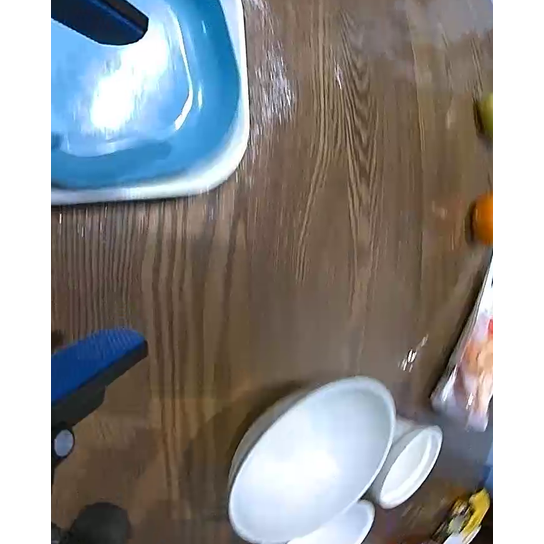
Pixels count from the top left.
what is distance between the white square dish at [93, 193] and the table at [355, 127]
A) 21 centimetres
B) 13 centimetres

A) 21 centimetres

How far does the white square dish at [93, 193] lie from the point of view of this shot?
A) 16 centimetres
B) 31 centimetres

A) 16 centimetres

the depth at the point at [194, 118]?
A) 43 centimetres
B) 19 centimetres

B) 19 centimetres

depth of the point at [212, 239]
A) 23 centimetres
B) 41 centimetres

A) 23 centimetres

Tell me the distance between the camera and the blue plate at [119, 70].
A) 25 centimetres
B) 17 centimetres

B) 17 centimetres

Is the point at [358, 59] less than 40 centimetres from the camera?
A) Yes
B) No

A) Yes

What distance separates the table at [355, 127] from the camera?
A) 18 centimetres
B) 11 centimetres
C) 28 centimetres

C) 28 centimetres

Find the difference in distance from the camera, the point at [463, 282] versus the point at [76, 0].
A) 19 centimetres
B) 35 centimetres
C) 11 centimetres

B) 35 centimetres

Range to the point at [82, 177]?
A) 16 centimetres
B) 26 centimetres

A) 16 centimetres

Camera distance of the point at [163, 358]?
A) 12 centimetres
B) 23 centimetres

B) 23 centimetres

